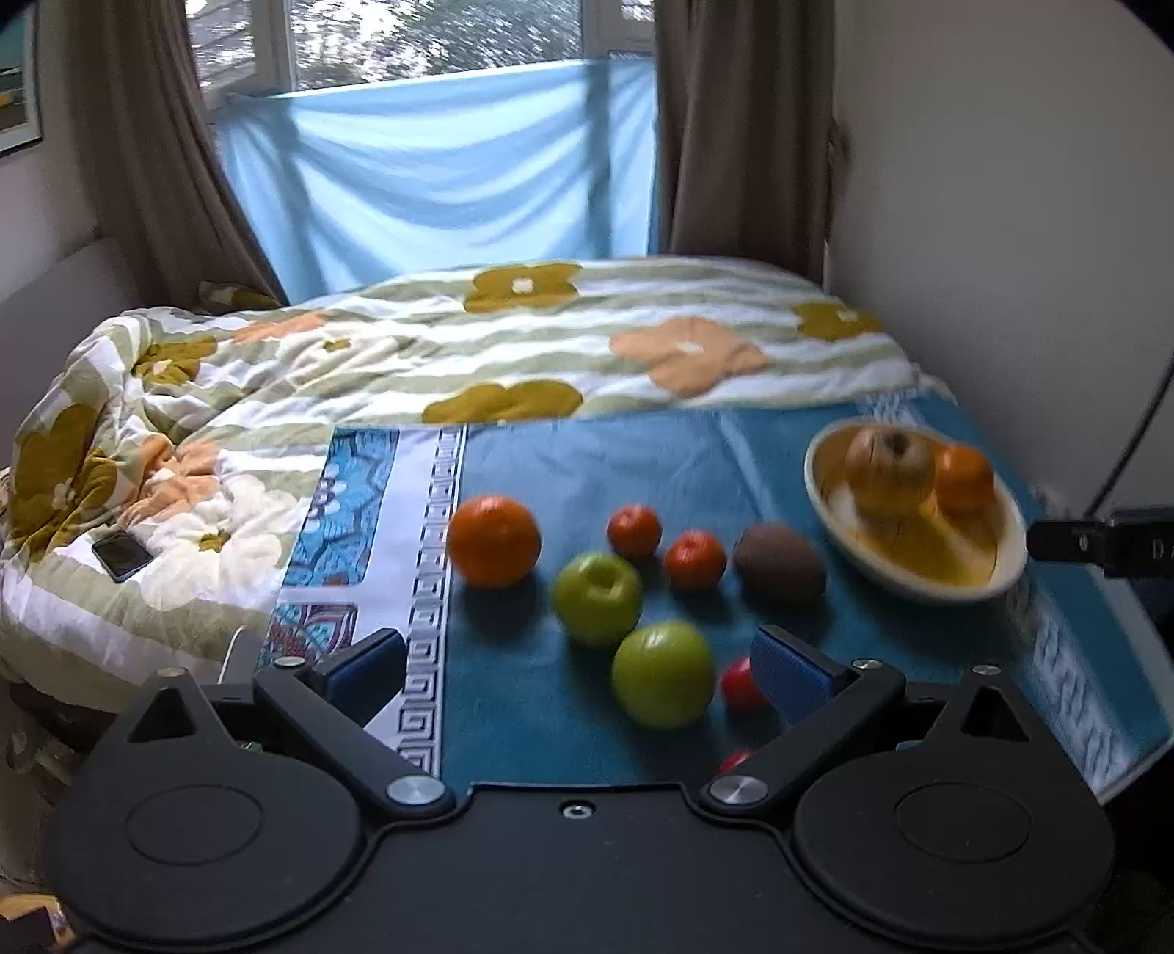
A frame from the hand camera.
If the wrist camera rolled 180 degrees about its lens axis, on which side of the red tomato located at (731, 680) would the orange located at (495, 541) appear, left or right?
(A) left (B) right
(B)
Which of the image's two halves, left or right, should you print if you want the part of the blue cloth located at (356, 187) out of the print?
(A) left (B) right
(B)
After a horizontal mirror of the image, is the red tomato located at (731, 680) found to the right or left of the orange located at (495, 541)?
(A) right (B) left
(B)
